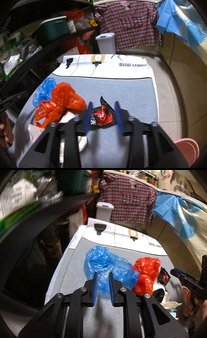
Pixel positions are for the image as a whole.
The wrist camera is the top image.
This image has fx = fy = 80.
What's the z-distance of the grey cloth-covered table at (116, 87) from the camera? Roughly is fine. Answer: 21 centimeters
What's the z-distance of the plaid shirt at (129, 23) from the camera? Roughly is fine. Answer: 70 centimeters
What's the z-distance of the white lidded bin at (106, 42) from the camera? Roughly is fine. Answer: 78 centimeters
What's the z-distance of the surface at (92, 65) from the camera? Roughly is fine. Answer: 32 centimeters
What's the z-distance of the black-and-red snack wrapper at (103, 115) from the camera? Roughly is fine. Answer: 14 centimeters
What's the z-distance of the surface at (103, 82) from the camera? Roughly is fine. Answer: 24 centimeters
how far is the white lidded bin at (106, 42) from the plaid shirt at (129, 23) in real life
Roughly is fine. Answer: 39 centimeters
